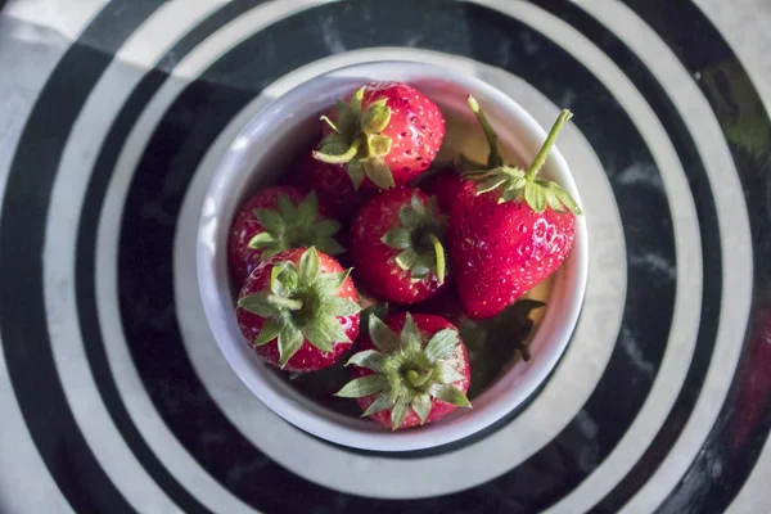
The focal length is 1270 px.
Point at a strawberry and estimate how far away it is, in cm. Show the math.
Pixel: (509, 229)
Opposite edges: (483, 316), (563, 111)
Size in the image = √((563 - 483)² + (316 - 111)²) = 220 px
True size ≈ 6.2 cm
Distance from the camera = focal length · true size / size in the image = 1270 · 6.2 / 220 = 35.8 cm
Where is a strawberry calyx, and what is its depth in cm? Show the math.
Pixel: (406, 372)
Opposite edges: (336, 393), (456, 368)
Size in the image = √((456 - 336)² + (393 - 368)²) = 123 px
True size ≈ 3.4 cm
Distance from the camera = focal length · true size / size in the image = 1270 · 3.4 / 123 = 35.1 cm
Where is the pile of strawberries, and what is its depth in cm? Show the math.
Pixel: (393, 252)
Opposite edges: (257, 352), (568, 118)
Size in the image = √((568 - 257)² + (352 - 118)²) = 389 px
True size ≈ 11.0 cm
Distance from the camera = focal length · true size / size in the image = 1270 · 11.0 / 389 = 35.9 cm
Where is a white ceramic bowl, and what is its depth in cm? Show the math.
Pixel: (274, 158)
Opposite edges: (282, 97), (494, 420)
Size in the image = √((494 - 282)² + (420 - 97)²) = 386 px
True size ≈ 11.3 cm
Distance from the camera = focal length · true size / size in the image = 1270 · 11.3 / 386 = 37.2 cm
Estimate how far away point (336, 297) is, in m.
0.347
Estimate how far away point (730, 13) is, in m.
0.427
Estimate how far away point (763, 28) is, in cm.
42.7
